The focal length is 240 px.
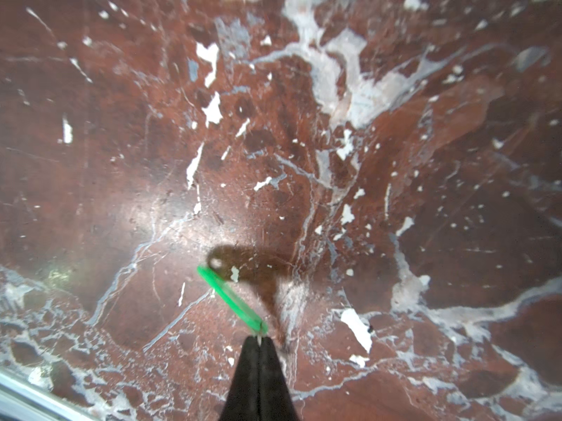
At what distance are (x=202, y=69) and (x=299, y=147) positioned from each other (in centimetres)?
5.9

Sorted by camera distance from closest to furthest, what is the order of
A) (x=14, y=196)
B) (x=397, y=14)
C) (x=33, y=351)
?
(x=397, y=14) < (x=14, y=196) < (x=33, y=351)

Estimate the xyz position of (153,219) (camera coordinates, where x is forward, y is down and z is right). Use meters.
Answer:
(0.127, 0.005, -0.072)

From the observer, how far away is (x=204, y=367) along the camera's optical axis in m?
0.146

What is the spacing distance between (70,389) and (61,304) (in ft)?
0.218

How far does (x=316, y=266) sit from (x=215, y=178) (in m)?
0.069

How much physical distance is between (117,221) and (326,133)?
0.123 meters

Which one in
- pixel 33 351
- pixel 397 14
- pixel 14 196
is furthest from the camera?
pixel 33 351

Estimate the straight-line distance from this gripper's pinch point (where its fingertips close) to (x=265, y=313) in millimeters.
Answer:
44

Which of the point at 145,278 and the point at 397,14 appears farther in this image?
the point at 145,278

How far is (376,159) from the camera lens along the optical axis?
0.118 m

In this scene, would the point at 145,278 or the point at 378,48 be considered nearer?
the point at 378,48

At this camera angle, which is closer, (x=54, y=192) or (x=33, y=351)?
(x=54, y=192)

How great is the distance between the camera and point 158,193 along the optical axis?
12.4cm

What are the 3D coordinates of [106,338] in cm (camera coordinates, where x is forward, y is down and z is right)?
(14.5, 7.9, -11.6)

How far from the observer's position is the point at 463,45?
0.108m

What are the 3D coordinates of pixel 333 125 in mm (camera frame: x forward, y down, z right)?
(115, -37, 24)

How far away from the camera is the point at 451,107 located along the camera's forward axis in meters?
0.113

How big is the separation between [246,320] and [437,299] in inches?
4.03

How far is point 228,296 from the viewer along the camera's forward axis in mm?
135

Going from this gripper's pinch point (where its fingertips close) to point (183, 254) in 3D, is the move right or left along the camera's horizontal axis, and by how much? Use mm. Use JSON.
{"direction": "left", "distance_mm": 44}

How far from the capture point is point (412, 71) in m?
0.110

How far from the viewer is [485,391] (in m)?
0.142

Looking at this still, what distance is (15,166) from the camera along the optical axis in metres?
0.122

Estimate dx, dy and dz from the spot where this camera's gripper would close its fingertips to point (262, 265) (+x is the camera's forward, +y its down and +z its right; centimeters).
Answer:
(3.7, -2.2, 0.1)

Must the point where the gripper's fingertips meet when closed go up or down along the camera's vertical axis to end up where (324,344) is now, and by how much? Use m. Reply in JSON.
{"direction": "down", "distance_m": 0.021}

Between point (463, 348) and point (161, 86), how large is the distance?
202mm
